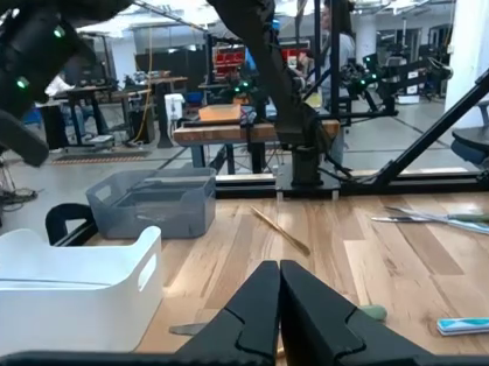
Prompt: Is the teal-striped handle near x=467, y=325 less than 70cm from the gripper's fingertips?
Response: yes

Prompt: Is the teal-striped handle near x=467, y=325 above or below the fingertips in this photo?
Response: below

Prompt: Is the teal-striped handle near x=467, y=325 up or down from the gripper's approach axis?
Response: down

